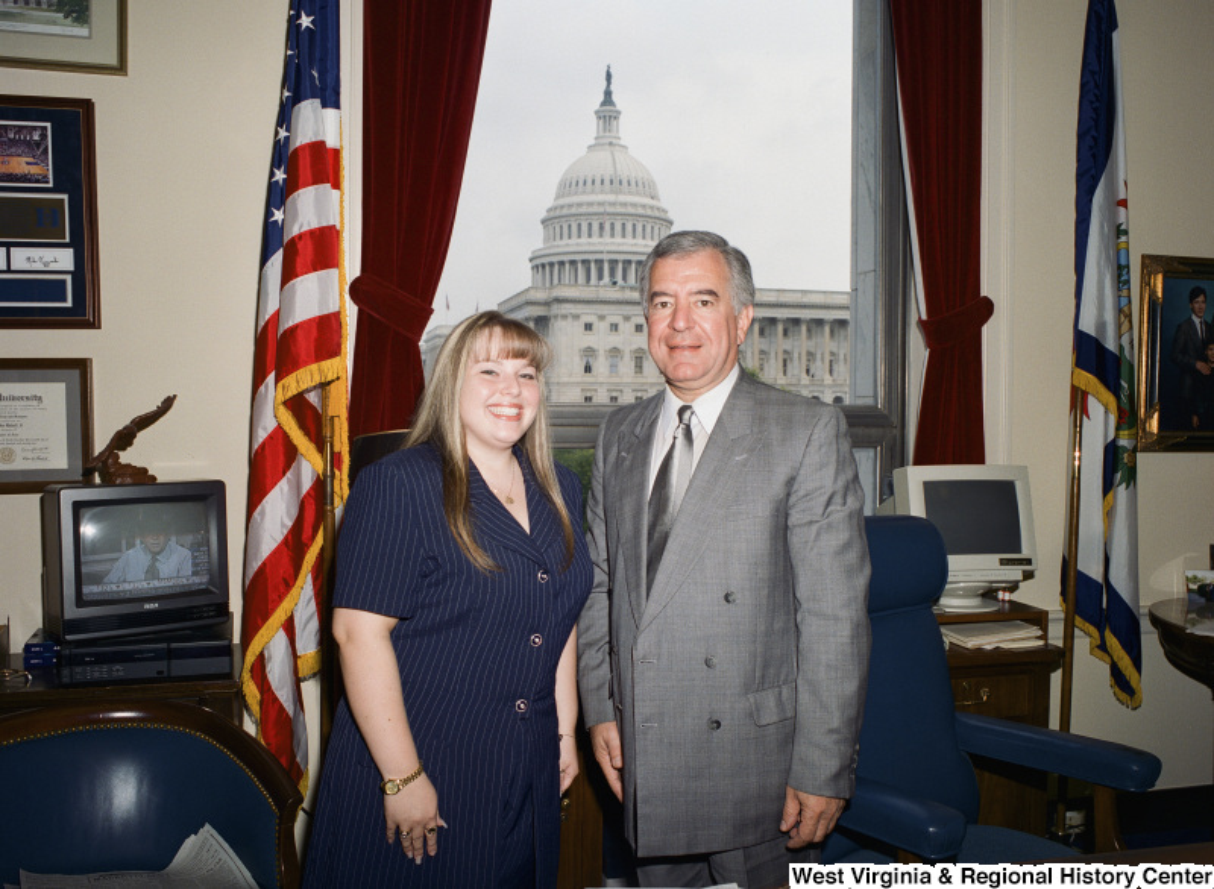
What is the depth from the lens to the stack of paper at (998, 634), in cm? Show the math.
Edges: (943, 638), (1042, 633)
Physical size across the line of sight ≈ 31.2 cm
Size in the image = √((1042 − 943)² + (638 − 633)²) = 99 px
Focal length ≈ 900 px
Distance = focal length × physical size / size in the image = 900 × 31.2 / 99 = 283.6 cm
